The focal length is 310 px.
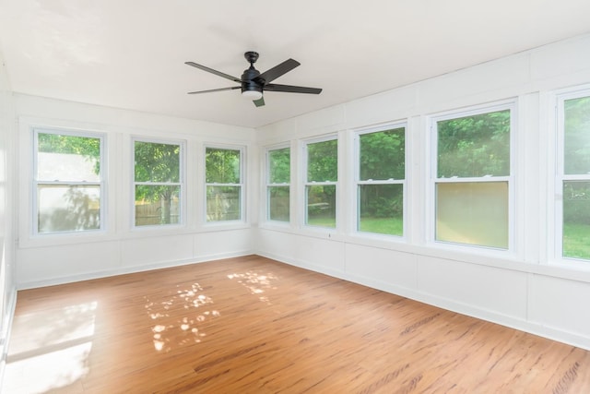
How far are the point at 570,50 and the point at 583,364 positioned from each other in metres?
2.62

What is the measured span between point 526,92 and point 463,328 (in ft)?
7.72

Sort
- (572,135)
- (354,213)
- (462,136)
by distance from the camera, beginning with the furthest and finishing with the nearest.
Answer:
1. (354,213)
2. (462,136)
3. (572,135)

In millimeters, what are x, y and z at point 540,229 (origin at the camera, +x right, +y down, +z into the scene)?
(2311, 304, 2895)

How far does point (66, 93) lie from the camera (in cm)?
411

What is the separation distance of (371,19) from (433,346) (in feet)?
9.04

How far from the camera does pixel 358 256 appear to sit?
4477mm

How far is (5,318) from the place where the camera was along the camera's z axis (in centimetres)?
282

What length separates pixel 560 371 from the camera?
2295mm

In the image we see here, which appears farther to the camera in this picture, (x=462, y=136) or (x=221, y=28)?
(x=462, y=136)

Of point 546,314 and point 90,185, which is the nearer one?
point 546,314

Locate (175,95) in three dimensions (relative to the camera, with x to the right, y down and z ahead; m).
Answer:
(-1.63, -1.38, 4.20)

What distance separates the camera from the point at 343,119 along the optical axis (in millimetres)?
4668

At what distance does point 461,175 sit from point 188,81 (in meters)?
3.37

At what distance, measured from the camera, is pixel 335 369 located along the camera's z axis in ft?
7.64

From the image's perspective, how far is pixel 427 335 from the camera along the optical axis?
9.39ft

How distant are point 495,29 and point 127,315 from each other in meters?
4.44

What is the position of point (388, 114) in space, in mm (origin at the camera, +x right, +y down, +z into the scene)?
(1239, -1086, 4074)

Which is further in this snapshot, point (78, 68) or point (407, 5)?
point (78, 68)

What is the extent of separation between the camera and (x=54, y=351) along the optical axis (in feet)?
8.49

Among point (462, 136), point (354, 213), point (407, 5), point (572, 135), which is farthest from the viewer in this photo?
point (354, 213)

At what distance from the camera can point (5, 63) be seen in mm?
3082

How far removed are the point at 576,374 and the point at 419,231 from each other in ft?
6.05
